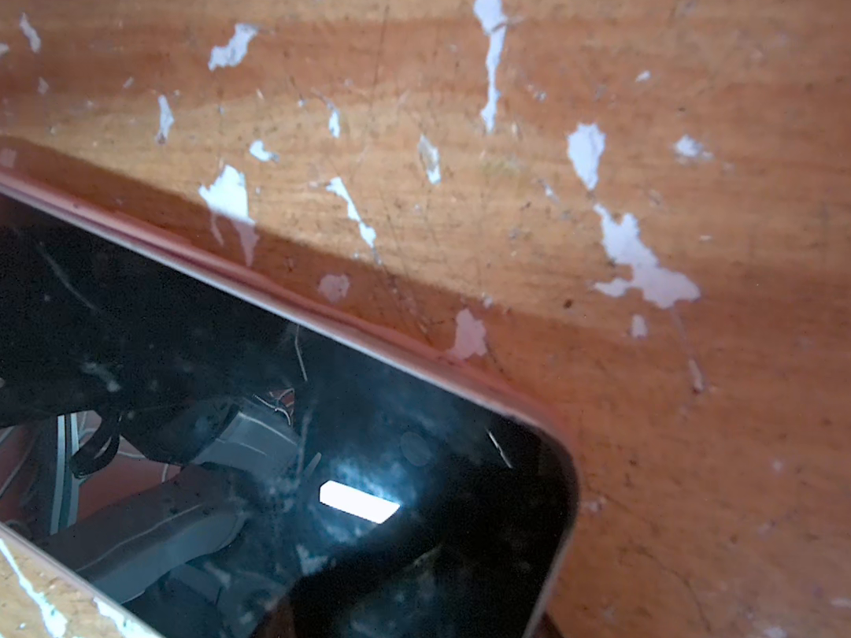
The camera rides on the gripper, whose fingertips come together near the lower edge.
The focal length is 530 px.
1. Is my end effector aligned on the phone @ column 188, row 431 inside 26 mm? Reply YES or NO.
NO.
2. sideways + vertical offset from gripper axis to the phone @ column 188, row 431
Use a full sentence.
To center the phone @ column 188, row 431 on the tool axis, the gripper moves 1.7 in to the left and 0.9 in up.
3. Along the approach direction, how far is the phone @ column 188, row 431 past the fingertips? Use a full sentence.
Projected onto the approach axis, the distance from the fingertips to the phone @ column 188, row 431 comes to 1.1 in.
